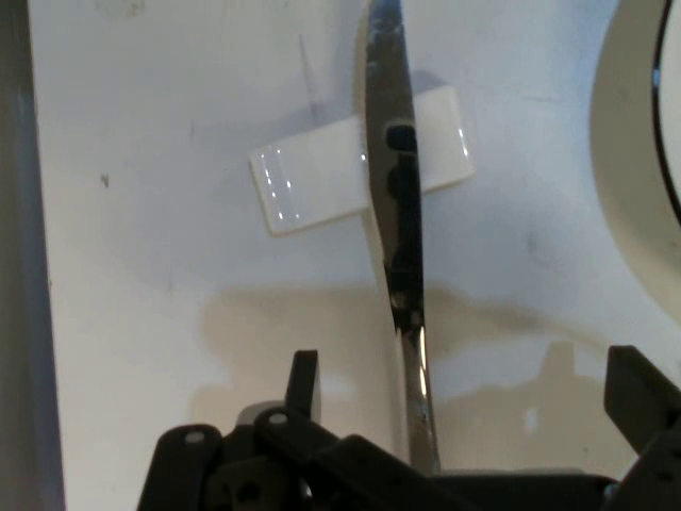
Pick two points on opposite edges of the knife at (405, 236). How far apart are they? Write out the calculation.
True size ≈ 1.4 cm
Edge pixels: (380, 239), (421, 235)
Size in pixels = √((421 − 380)² + (239 − 235)²) = 41 px
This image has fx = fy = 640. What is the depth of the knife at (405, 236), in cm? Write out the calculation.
Distance from the camera = focal length × true size ÷ size in pixels = 640 × 1.4 ÷ 41 = 21.9 cm
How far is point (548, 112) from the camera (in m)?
0.220
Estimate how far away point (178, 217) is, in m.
0.242
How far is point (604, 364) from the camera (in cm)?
22.4
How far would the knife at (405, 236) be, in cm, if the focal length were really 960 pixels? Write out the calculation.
Distance from the camera = focal length × true size ÷ size in pixels = 960 × 1.4 ÷ 41 = 32.8 cm
